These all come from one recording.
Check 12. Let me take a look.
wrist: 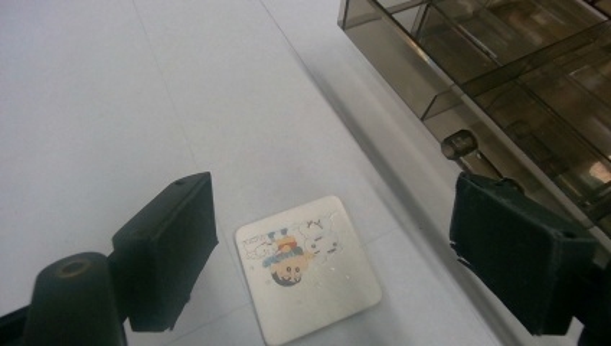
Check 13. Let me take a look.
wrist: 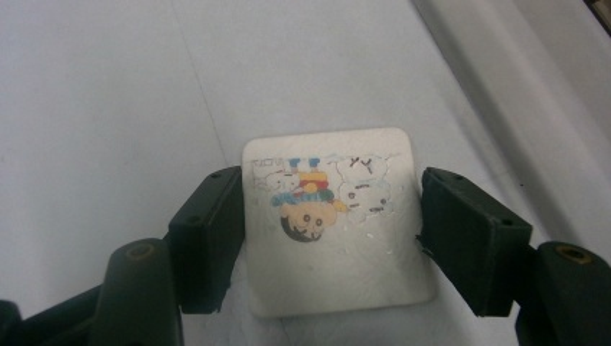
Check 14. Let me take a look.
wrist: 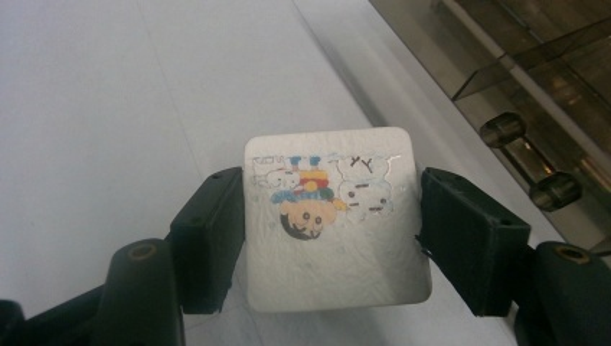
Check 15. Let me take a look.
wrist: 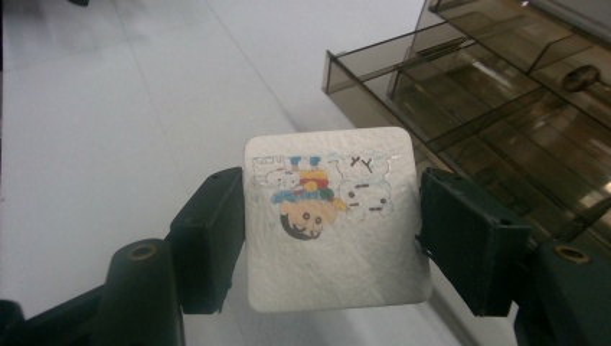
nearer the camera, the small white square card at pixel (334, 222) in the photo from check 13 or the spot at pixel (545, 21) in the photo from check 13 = The small white square card at pixel (334, 222) in the photo from check 13
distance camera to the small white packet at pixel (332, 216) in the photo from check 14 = 3.4 in
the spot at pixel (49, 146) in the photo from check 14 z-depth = 6.0 in
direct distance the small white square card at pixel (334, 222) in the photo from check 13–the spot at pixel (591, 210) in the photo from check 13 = 3.7 in
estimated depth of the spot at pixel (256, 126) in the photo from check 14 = 6.4 in
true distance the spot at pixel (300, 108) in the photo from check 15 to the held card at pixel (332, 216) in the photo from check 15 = 7.0 in
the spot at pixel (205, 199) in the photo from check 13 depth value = 2.9 in
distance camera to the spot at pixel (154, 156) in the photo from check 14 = 6.0 in
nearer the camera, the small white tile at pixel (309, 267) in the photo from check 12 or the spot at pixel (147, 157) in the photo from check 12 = The small white tile at pixel (309, 267) in the photo from check 12
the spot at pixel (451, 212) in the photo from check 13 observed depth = 3.0 in
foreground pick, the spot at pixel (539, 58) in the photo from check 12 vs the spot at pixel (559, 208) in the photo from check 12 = The spot at pixel (559, 208) in the photo from check 12
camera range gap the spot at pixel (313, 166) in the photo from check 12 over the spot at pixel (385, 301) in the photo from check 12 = 1.3 in
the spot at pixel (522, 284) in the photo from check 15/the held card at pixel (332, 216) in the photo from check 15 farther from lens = The held card at pixel (332, 216) in the photo from check 15
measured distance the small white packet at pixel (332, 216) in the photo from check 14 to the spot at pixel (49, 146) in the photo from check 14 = 5.9 in
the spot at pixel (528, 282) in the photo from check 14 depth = 2.5 in
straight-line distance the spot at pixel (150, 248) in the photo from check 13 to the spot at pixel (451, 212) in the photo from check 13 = 2.7 in
